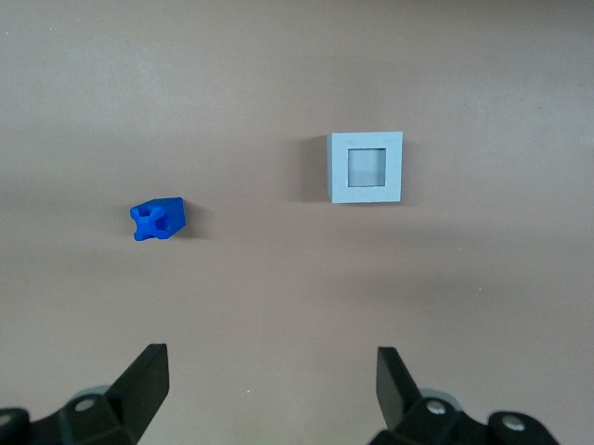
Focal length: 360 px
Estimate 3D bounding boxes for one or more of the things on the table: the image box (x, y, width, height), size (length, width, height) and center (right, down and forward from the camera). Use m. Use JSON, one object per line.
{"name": "blue plastic block", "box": [130, 197, 56, 44], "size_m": [0.051, 0.047, 0.086], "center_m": [-0.190, -0.010, 0.501]}

